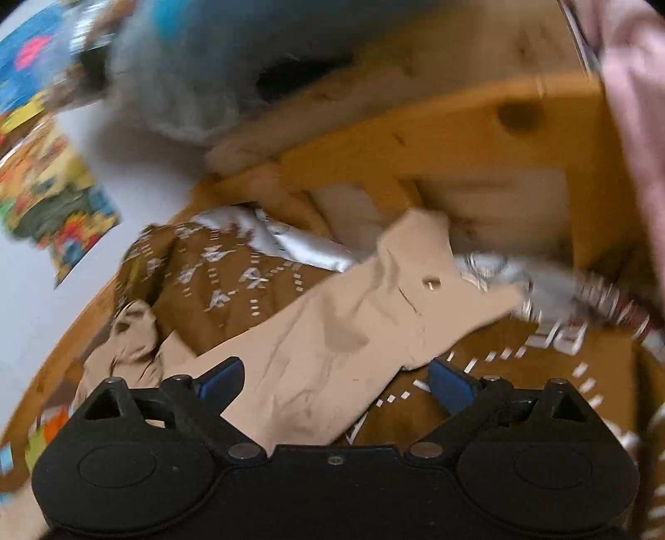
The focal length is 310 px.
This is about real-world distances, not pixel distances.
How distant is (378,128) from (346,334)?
0.164 meters

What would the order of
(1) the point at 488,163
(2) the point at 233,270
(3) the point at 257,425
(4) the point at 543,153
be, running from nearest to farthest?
(4) the point at 543,153
(1) the point at 488,163
(3) the point at 257,425
(2) the point at 233,270

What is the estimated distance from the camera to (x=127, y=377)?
391mm

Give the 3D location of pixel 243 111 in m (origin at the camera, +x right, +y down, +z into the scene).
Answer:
(-0.104, -0.195, 0.296)

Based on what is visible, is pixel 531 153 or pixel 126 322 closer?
pixel 531 153

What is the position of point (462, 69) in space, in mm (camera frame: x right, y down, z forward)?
(86, -147, 160)

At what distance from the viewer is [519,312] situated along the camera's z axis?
0.161 m

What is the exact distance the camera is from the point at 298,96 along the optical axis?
279 millimetres

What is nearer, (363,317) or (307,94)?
(363,317)

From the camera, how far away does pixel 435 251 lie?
238 mm

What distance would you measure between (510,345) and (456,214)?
16.6 centimetres

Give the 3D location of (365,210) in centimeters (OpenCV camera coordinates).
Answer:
(3.4, -9.0, 36.0)

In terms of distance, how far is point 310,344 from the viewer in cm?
27.3

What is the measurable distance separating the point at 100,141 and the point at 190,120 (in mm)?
402

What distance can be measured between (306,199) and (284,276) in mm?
115

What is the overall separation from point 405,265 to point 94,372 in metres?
0.510

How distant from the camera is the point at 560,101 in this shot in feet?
0.358

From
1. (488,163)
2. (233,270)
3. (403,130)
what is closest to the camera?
(488,163)

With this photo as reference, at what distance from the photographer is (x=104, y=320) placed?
53.1 centimetres

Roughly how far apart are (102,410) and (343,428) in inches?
5.65

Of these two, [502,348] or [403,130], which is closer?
[502,348]

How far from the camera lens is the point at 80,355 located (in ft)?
1.651

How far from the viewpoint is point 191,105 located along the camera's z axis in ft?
0.973
